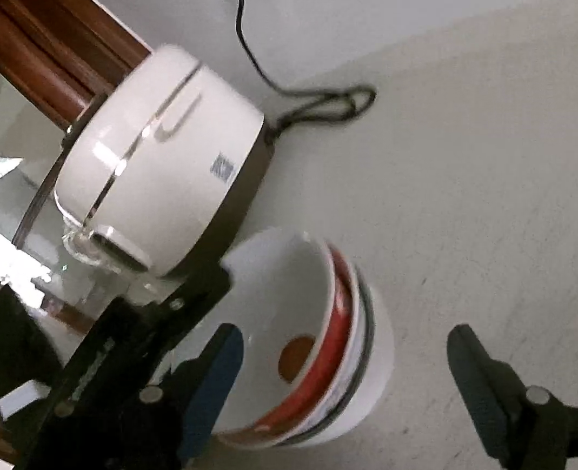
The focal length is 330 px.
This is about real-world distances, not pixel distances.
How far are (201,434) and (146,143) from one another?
1.018 ft

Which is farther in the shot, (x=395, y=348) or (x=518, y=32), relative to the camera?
(x=518, y=32)

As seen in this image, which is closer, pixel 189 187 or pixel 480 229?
pixel 480 229

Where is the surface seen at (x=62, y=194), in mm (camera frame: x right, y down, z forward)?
(-263, -47, 317)

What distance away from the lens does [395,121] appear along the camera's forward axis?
0.292 m

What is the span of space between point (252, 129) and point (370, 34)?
183 millimetres

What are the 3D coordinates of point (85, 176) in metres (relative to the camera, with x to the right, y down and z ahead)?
(-0.221, -0.064, 0.306)

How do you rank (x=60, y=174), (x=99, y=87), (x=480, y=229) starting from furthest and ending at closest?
(x=99, y=87) → (x=60, y=174) → (x=480, y=229)

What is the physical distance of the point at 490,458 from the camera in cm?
10.6

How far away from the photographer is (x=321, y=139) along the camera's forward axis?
371 mm

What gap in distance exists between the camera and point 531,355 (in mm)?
119

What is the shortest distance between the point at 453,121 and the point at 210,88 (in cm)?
27.9

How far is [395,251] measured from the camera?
8.46 inches

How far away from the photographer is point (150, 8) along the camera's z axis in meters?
0.402

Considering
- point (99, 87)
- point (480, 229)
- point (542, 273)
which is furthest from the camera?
point (99, 87)

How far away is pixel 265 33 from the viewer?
0.381m

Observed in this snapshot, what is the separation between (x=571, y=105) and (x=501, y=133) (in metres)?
0.062

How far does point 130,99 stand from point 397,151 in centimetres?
27.9

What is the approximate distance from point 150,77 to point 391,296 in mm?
333

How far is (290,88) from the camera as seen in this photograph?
45.3 cm

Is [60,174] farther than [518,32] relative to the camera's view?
Yes

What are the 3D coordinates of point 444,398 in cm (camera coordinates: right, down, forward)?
(7.6, 8.4, 14.1)

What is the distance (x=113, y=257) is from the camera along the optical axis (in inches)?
14.13
